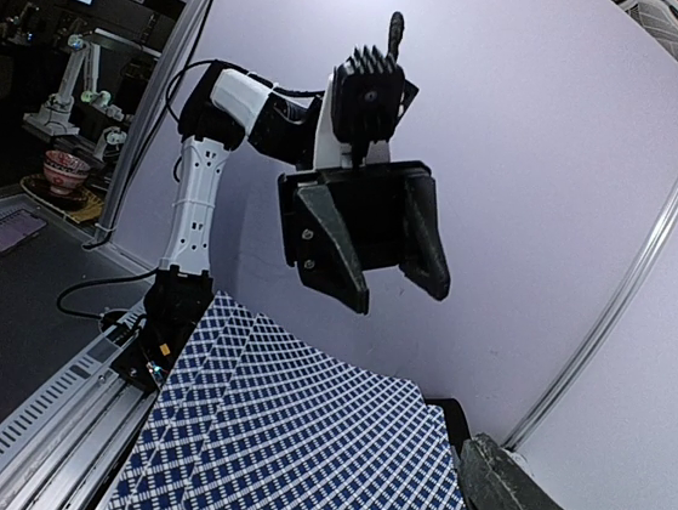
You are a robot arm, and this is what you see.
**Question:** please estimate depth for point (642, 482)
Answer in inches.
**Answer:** 19.2 in

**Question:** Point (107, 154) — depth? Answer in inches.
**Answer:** 41.6 in

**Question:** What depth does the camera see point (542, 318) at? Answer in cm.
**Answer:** 78.3 cm

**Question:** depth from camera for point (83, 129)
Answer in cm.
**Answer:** 115.0 cm

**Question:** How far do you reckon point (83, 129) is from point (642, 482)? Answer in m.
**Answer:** 1.706 m

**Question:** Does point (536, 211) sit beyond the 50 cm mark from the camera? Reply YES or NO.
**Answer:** YES

